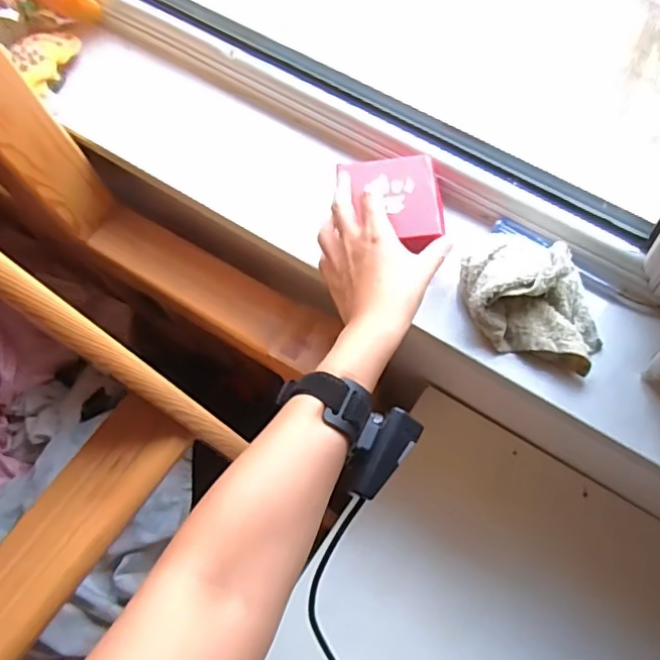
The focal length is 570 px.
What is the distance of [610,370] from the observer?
456mm

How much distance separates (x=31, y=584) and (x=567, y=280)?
51.1 cm

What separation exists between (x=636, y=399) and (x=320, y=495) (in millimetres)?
284

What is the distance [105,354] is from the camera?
1.473ft

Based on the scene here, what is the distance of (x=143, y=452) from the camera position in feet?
1.693

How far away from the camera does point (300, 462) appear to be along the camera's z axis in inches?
13.60

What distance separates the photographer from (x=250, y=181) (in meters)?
0.836

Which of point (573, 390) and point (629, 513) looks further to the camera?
point (629, 513)

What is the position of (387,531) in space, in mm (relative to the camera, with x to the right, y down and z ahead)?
(70, 239, 644)

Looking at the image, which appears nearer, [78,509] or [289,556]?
[289,556]

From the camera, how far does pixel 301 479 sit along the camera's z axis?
0.342 meters

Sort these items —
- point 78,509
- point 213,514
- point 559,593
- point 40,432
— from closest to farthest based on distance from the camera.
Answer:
point 213,514 < point 78,509 < point 559,593 < point 40,432

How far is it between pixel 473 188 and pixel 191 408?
12.74 inches

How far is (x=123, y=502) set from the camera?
0.502m

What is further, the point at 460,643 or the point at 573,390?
the point at 460,643

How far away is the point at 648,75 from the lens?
107.0cm

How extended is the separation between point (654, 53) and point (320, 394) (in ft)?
3.551

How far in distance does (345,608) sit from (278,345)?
30.5cm

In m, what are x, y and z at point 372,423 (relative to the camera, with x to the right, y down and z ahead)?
(0.034, 0.069, 0.404)

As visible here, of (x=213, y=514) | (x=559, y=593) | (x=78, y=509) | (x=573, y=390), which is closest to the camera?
(x=213, y=514)

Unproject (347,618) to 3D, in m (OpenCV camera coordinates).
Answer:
(0.022, 0.327, 0.613)

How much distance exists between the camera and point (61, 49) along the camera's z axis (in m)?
0.668

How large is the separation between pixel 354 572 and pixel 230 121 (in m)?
0.599
